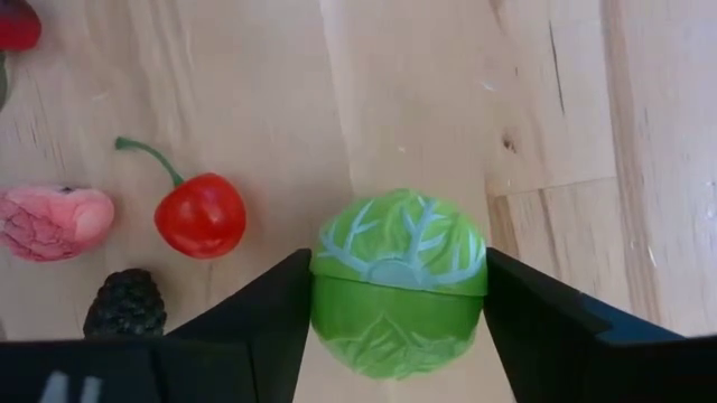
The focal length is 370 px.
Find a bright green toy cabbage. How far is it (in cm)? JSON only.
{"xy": [399, 269], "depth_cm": 8.5}
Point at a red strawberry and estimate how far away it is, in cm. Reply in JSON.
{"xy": [20, 28], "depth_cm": 11.2}
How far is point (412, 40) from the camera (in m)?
0.12
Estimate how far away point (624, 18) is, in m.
0.11
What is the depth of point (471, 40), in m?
0.12
